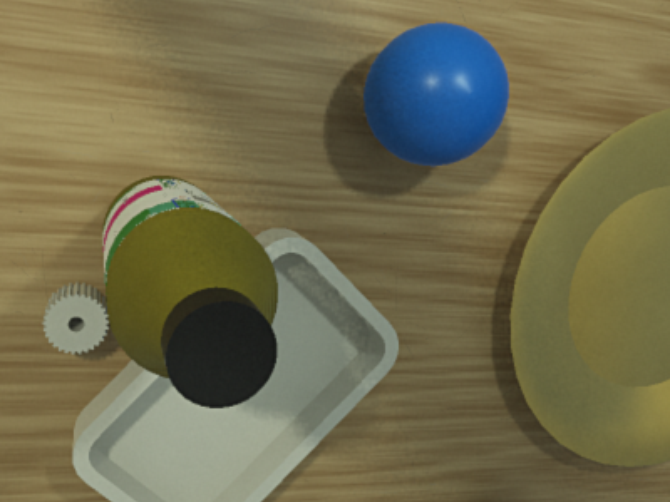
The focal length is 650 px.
Q1. Less than 240 mm between the lens and the tray @ (247, 444)?
A1. nope

Q2. If I drew a straight line from the tray @ (247, 444) to the plate @ (660, 286), how long would it be?
A2. 274 mm

Q3. I want to know how far the plate @ (660, 286) is from the camera.
A3. 432 mm

Q4. How far do you reckon the bottle @ (190, 273) is from the ball @ (436, 94)?
A4. 149 mm

Q5. What's the camera depth reading for the ball @ (436, 94)?
A5. 284 mm

Q6. Need depth of the bottle @ (190, 273) from the camera.
A6. 187 mm

